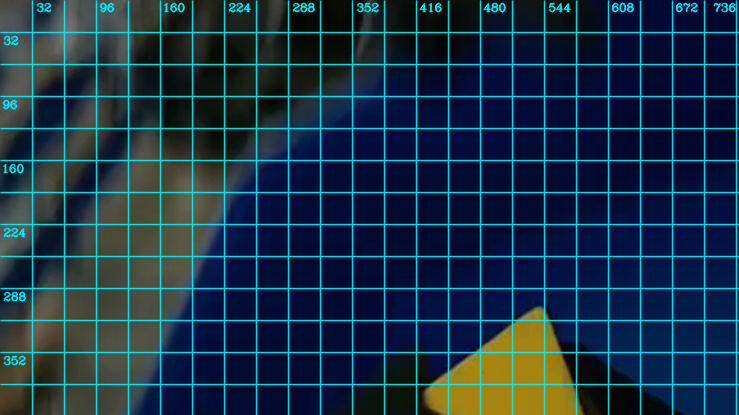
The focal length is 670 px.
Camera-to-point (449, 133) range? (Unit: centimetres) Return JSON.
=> {"result_cm": 52.6}
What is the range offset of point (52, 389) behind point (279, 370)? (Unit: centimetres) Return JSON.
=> {"result_cm": 182.8}
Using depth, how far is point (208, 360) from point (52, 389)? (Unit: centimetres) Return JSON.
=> {"result_cm": 216.3}
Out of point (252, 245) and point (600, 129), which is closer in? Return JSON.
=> {"result": "point (600, 129)"}
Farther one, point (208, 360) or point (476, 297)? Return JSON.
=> {"result": "point (476, 297)"}
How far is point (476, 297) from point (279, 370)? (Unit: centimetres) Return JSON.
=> {"result_cm": 18.5}
